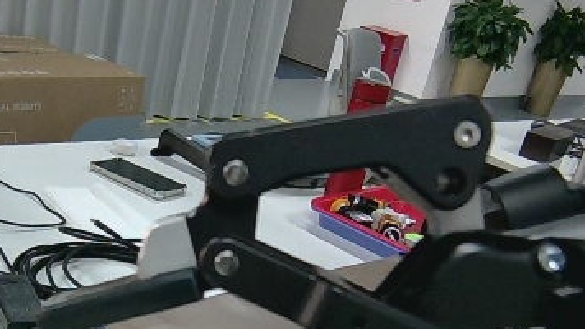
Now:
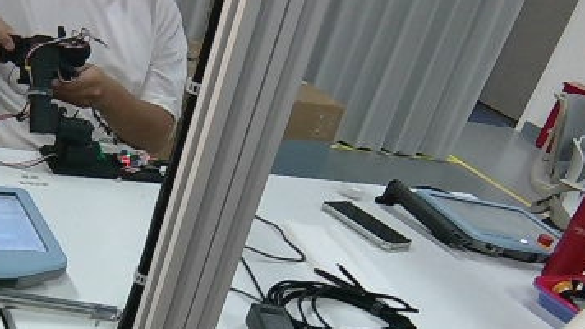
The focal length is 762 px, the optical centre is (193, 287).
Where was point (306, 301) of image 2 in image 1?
[57, 264]
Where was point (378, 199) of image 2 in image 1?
[154, 152]
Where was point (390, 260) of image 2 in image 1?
[161, 208]
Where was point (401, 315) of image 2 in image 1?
hidden
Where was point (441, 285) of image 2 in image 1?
hidden
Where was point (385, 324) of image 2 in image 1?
hidden
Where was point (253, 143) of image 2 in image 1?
out of view
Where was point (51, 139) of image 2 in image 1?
out of view
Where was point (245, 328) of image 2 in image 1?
out of view
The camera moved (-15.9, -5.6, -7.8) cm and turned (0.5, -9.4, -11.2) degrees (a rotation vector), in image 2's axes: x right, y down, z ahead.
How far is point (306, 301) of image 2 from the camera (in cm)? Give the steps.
Same point in image 1: (57, 264)
Lens distortion: small
With the camera's turn undone = (57, 264) rotated by (-0.5, 9.4, 11.2) degrees = (189, 257)
Shift in x = 189 - 306 = -117 px
Pixels from centre = 189 - 193 = -4 px
Depth = (focal length * move right - pixels from centre * move ahead) / shift = (762 * (-15.9) - (-4) * (-7.8)) / (-117) = (-12115.8 - 31.2) / (-117) = -12147 / (-117) = 103.8 cm
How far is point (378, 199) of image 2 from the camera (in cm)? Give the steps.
Same point in image 1: (154, 152)
Lens distortion: small
With the camera's turn undone = (154, 152) rotated by (-0.5, 9.4, 11.2) degrees = (305, 165)
Shift in x = 305 - 378 = -73 px
Pixels from centre = 305 - 193 = 112 px
Depth = (focal length * move right - pixels from centre * move ahead) / shift = (762 * (-15.9) - 112 * (-7.8)) / (-73) = (-12115.8 - (-873.6)) / (-73) = -11242.2 / (-73) = 154.0 cm
